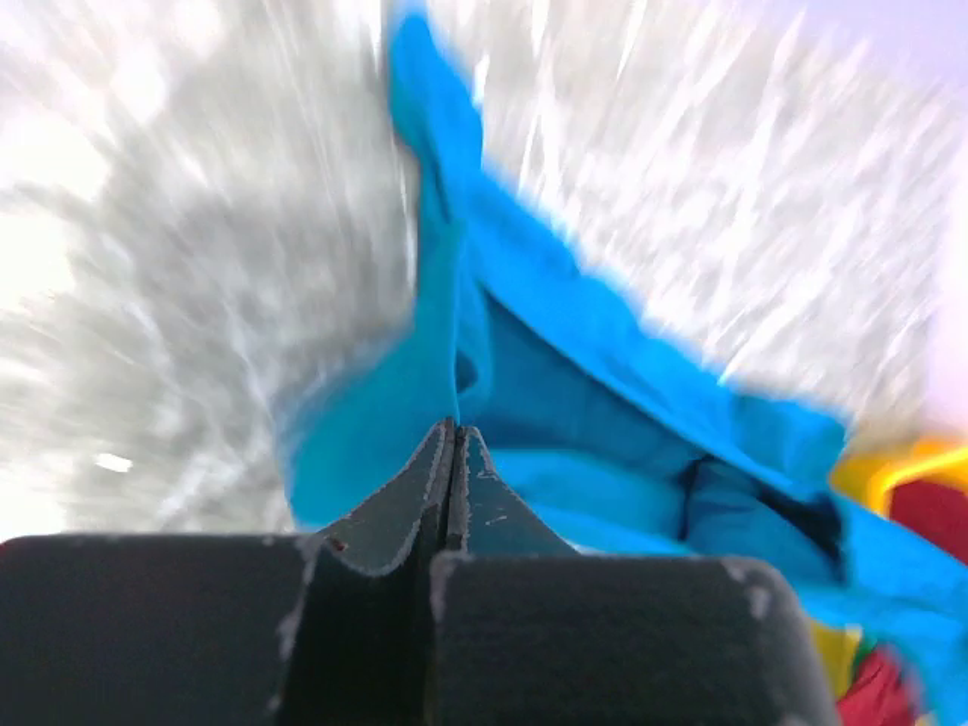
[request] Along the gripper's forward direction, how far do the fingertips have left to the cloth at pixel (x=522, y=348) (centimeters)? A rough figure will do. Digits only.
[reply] 14
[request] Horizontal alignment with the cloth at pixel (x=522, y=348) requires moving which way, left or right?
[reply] right
